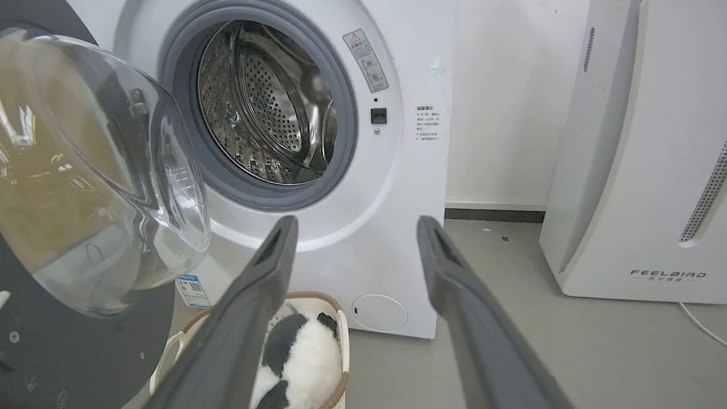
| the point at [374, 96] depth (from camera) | 0.420 metres. |
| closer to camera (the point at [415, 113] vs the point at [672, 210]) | The point at [415, 113]. |
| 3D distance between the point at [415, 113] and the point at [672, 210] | 0.534 metres. |
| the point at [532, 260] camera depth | 0.845 metres. |
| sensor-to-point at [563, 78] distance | 0.785 metres. |
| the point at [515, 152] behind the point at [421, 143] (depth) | 0.478 metres. |
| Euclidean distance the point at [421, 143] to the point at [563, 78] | 0.618 metres. |
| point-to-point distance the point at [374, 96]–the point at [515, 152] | 0.643 metres. |
